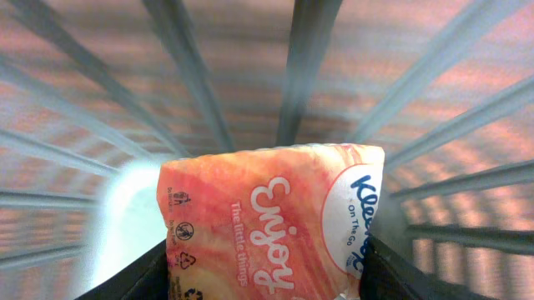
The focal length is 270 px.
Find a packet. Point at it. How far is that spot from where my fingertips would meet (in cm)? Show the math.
Where the fingertips would meet: at (266, 246), depth ≈ 9.5 cm
Packet: at (268, 208), depth ≈ 8.0 cm
Ahead = object depth - fingertip depth = 8.0 - 9.5 = -1.5 cm
Right of the fingertips ≈ 0.1 cm
Down from the fingertips ≈ -1.6 cm
Distance = √(ahead² + right² + down²) = √((-1.5)² + 0.1² + (-1.6)²) = 2.2 cm
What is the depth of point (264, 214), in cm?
8.0
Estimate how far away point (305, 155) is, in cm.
8.3
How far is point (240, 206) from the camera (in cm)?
8.0
